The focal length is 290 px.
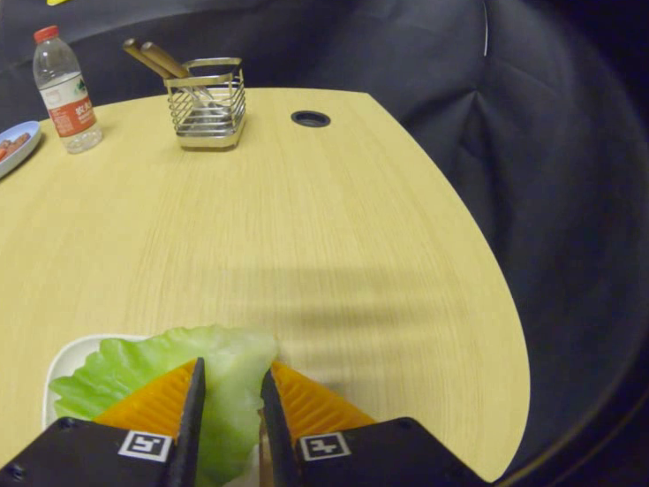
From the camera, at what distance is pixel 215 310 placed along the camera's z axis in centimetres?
15.9

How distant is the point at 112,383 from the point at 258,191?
20.2 centimetres

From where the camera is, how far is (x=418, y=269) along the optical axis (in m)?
0.209

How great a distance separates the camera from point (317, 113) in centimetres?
37.2

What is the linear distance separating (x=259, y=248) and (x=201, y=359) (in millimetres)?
98

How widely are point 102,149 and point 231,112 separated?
0.187 metres

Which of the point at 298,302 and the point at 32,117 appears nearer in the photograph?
the point at 298,302

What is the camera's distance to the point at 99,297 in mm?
144

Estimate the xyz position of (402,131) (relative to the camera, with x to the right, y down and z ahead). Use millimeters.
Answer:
(125, -181, 377)

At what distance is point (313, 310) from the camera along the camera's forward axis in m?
0.173

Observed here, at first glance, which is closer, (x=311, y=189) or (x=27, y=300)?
(x=27, y=300)

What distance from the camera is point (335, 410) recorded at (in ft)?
0.305

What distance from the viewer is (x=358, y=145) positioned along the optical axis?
32.2cm

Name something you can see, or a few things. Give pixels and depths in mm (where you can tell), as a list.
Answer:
- water bottle (64,92)
- white tray (68,363): 103 mm
- leafy greens (233,390): 117 mm
- wooden table (282,251): 199 mm

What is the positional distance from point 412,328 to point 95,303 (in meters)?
0.214

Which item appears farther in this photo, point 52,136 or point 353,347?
point 52,136

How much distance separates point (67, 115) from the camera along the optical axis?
0.207 m

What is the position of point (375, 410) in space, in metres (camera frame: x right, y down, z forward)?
(0.039, 0.108, 0.136)
